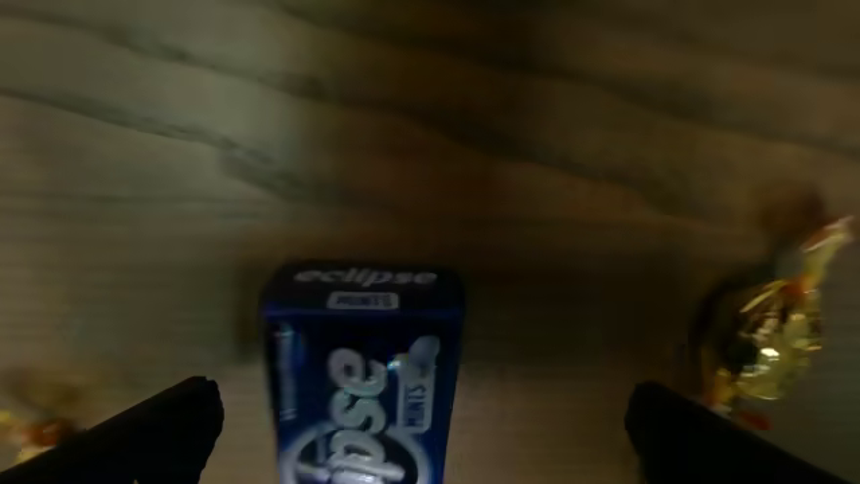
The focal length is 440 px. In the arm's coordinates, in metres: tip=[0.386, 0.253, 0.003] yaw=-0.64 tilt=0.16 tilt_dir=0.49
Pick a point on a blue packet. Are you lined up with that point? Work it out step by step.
Blue packet: at (364, 391)
Spot straight below the gripper: (428, 381)
Error right in the image ~ -0.014 m
Error up in the image ~ 0.003 m
Image right, in the arm's axes = (cos(yaw), sin(yaw)) = (cos(-0.64), sin(-0.64)) = (0.802, -0.597)
Image up, in the arm's axes = (-sin(yaw), cos(yaw)) = (0.597, 0.802)
Move = error right * image right + error up * image up = -0.014 * (0.802, -0.597) + 0.003 * (0.597, 0.802) = (-0.009, 0.011) m
New position = tip + move = (0.386, 0.253) + (-0.009, 0.011) = (0.377, 0.264) m
Length of the move = sqrt((-0.009)**2 + 0.011**2) = 0.014 m
Lined up (within 0.02 m)? 0.014 < 0.02, so yes
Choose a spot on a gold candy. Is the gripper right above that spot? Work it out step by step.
Gold candy: at (759, 338)
Spot straight below the gripper: (428, 381)
Error right in the image ~ 0.079 m
Error up in the image ~ 0.009 m
Image right, in the arm's axes = (cos(yaw), sin(yaw)) = (cos(-0.64), sin(-0.64)) = (0.802, -0.597)
Image up, in the arm's axes = (-sin(yaw), cos(yaw)) = (0.597, 0.802)
Move = error right * image right + error up * image up = 0.079 * (0.802, -0.597) + 0.009 * (0.597, 0.802) = (0.069, -0.040) m
New position = tip + move = (0.386, 0.253) + (0.069, -0.040) = (0.455, 0.213) m
Length of the move = sqrt(0.069**2 + (-0.040)**2) = 0.080 m
Lined up (within 0.02 m)? 0.080 >= 0.02, so no
